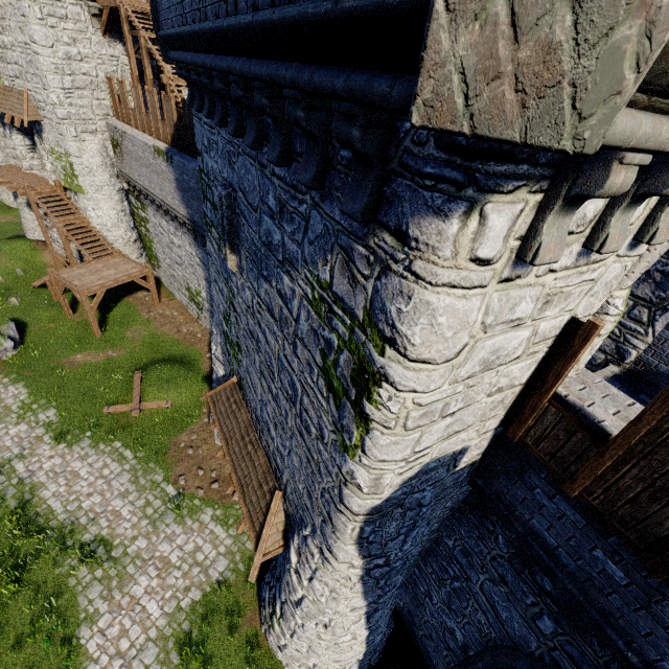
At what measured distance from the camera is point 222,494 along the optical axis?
13766mm

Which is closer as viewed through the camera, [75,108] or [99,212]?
[75,108]

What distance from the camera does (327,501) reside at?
5617 mm

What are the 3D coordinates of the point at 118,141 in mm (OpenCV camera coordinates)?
(-12654, -11306, 19609)

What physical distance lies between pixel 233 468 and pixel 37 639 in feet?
24.9

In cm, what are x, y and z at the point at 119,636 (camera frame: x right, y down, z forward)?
(-648, 910, 1009)

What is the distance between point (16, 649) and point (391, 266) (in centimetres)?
1518

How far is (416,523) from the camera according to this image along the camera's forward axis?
5.91 m

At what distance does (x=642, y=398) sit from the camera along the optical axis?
6.41 metres

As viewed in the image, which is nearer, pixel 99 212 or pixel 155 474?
pixel 155 474

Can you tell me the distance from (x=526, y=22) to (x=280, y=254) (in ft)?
13.9

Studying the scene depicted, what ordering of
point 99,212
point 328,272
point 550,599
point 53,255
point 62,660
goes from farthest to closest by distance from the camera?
point 53,255
point 99,212
point 62,660
point 550,599
point 328,272

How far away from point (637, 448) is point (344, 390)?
337 centimetres

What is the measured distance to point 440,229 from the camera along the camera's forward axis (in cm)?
245

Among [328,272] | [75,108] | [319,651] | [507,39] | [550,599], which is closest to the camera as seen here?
[507,39]

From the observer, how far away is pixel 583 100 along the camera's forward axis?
1.43 m

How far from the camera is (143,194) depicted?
68.5ft

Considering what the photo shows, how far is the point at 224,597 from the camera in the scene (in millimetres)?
11133

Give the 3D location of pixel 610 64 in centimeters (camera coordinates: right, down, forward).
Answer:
(110, -107, 133)

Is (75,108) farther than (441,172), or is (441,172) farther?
(75,108)

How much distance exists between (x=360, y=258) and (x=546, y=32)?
212 centimetres

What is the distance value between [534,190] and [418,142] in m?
0.89

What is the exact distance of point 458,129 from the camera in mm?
1652
